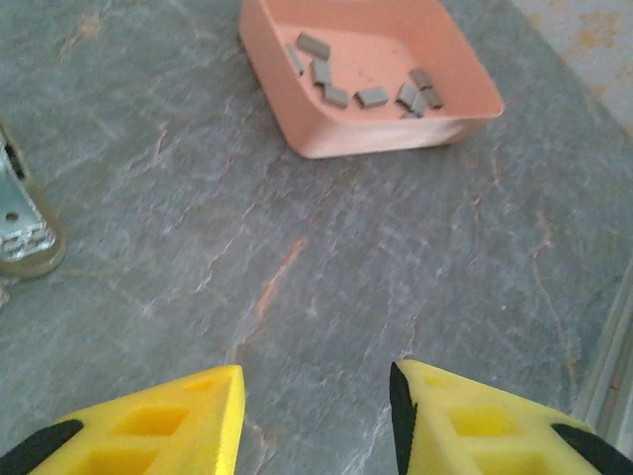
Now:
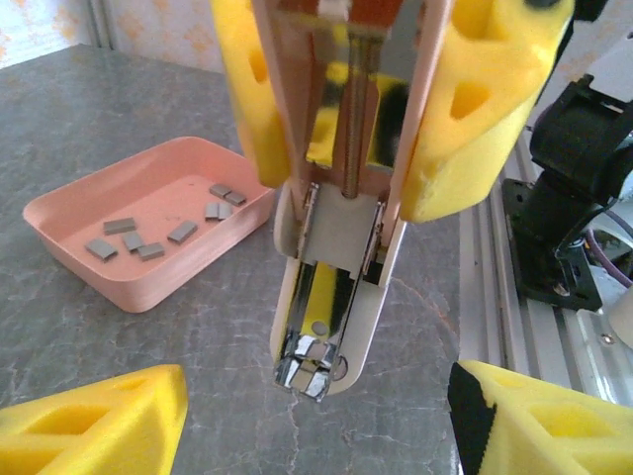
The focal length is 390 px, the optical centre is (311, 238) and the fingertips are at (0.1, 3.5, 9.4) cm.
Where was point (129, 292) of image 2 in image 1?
[316, 128]
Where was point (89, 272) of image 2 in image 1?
[287, 75]
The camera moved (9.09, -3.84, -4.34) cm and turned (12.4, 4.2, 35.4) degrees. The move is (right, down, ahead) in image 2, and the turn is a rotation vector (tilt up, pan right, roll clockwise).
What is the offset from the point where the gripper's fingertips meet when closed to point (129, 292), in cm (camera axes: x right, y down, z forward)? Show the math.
Same point in image 1: (316, 128)
Lens distortion: small
Without the rotation = (316, 128) rotated by (-12.4, -4.2, -35.4) degrees = (251, 235)
Parallax in x = 251 - 129 = 122 px
Pixels from centre = 251 - 311 = -60 px
Depth = (focal length * move right - pixels from centre * move ahead) / parallax = (390 * 9.09 - (-60) * (-4.34)) / 122 = (3545.1 - 260.4) / 122 = 3284.7 / 122 = 26.9 cm
Right of the camera = (x - centre x) * depth / focal length = (129 - 311) * 26.9 / 390 = -12.6 cm
Down from the camera = (y - centre y) * depth / focal length = (292 - 238) * 26.9 / 390 = 3.7 cm
Offset = (right, down, depth) - fingertips = (-12.6, 3.7, 26.9) - (0.1, 3.5, 9.4) = (-12.7, 0.2, 17.5) cm
Would the fingertips close on that exact spot? no
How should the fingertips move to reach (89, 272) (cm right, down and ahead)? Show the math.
Same point in image 1: (287, 75)
Lens distortion: small
Without the rotation = (287, 75) rotated by (-12.4, -4.2, -35.4) degrees = (200, 210)
Parallax in x = 200 - 89 = 111 px
Pixels from centre = 200 - 311 = -111 px
Depth = (focal length * move right - pixels from centre * move ahead) / parallax = (390 * 9.09 - (-111) * (-4.34)) / 111 = (3545.1 - 481.74) / 111 = 3063.36 / 111 = 27.6 cm
Right of the camera ≈ -15.8 cm
Down from the camera ≈ 2.5 cm
Offset = (right, down, depth) - fingertips = (-15.8, 2.5, 27.6) - (0.1, 3.5, 9.4) = (-15.9, -1.0, 18.2) cm
Would the fingertips close on that exact spot? no
